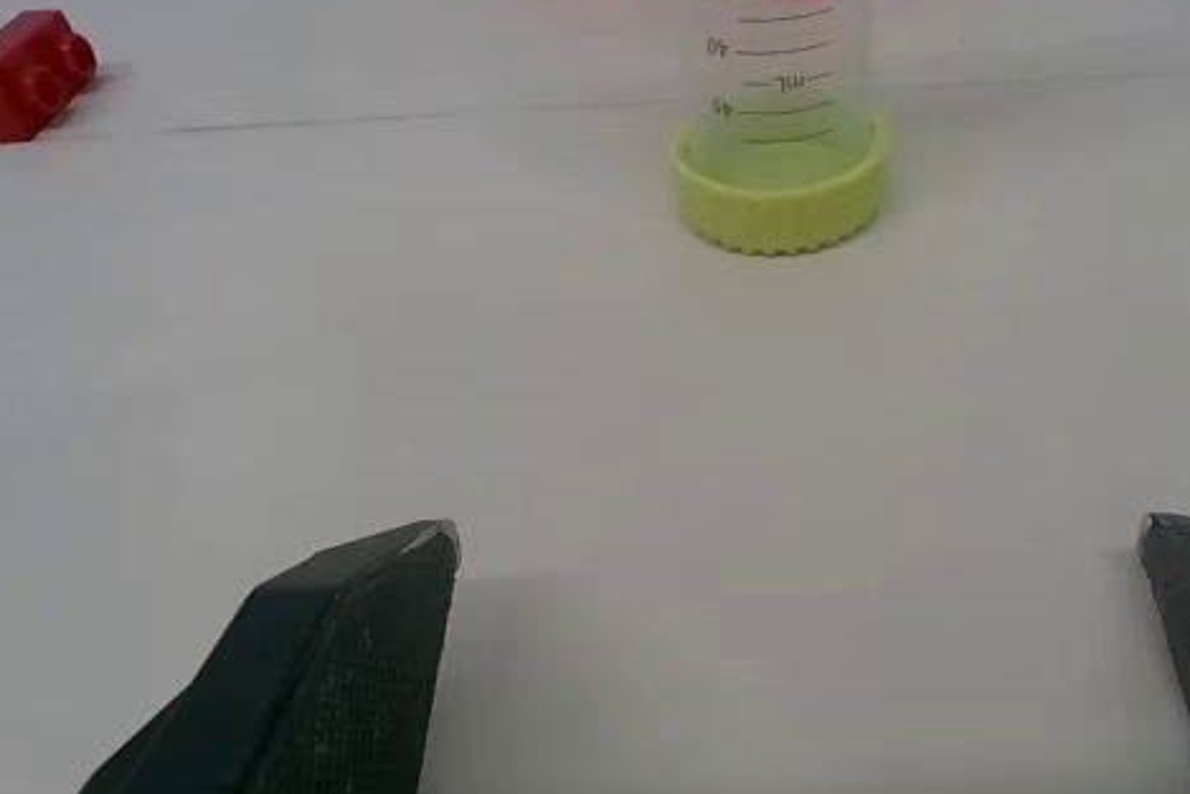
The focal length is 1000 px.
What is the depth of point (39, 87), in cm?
22.5
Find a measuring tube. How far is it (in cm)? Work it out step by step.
Location: (777, 26)
Edge pixels: (680, 53), (868, 48)
Size in the image = √((868 − 680)² + (53 − 48)²) = 188 px
Physical size ≈ 3.0 cm
Depth = focal length × physical size ÷ size in the image = 1000 × 3.0 ÷ 188 = 16.0 cm
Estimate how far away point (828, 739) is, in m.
0.098
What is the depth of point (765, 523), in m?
0.119
